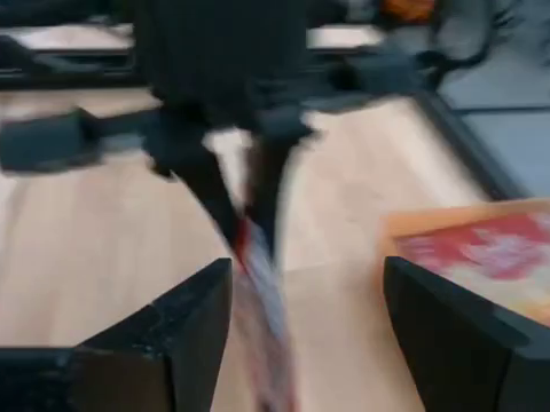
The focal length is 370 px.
Find the distance between pixel <128, 108> and the camera. Give it in cm. Leave out the unit. Answer: 45.9
the camera and pixel <304, 33> more than 9 cm apart? (yes/no) Answer: Yes.
What's the range from the camera to pixel <68, 68> in cm? Leave out the unit. Answer: 46.4
Compute the depth of pixel <187, 77> in camera coordinates. Give it in cm. Leave out the unit. Answer: 13.9
Let me know the depth of pixel <38, 77>. Give it in cm. Leave out the unit. Answer: 45.8
Let me check the distance from pixel <304, 33> to pixel <510, 271>. Give it in cm. Leave out the unit. Answer: 27.7
Pixel <511, 98> is how far from the camera in cm? Leave out the unit. Answer: 224.7
